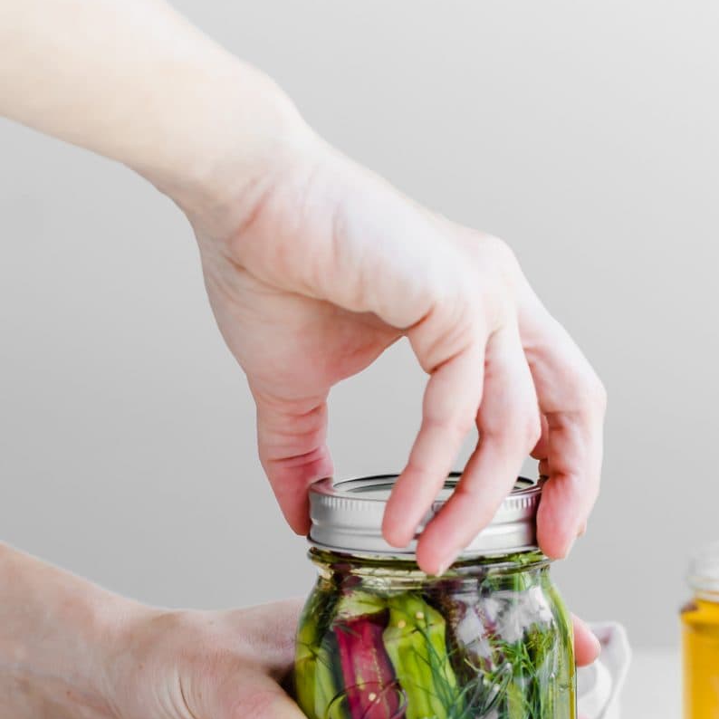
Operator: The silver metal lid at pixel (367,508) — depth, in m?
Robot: about 0.676 m
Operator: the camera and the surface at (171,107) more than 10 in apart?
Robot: yes
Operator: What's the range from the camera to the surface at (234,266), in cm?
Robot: about 68.2 cm
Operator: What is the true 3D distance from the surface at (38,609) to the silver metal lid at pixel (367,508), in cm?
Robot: about 20.3 cm
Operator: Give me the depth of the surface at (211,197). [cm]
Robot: about 65.0 cm
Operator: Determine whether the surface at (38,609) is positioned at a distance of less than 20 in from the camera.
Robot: no
